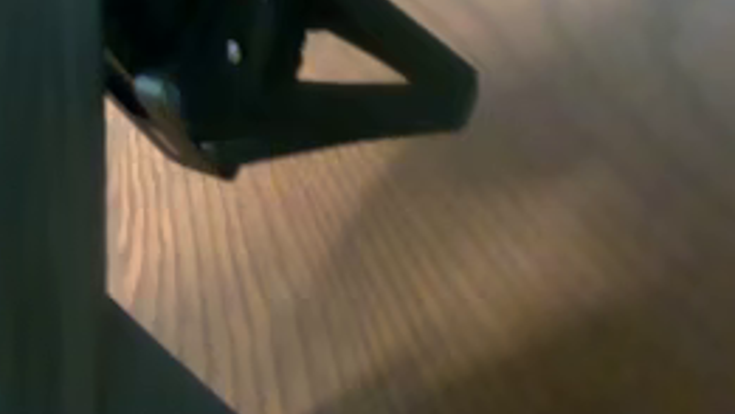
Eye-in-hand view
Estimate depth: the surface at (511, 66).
0.377 metres

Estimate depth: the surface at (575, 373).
0.250 metres

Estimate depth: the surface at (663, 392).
0.232 metres

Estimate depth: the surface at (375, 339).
0.307 metres

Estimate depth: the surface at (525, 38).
0.387 metres

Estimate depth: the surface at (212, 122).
0.261 metres

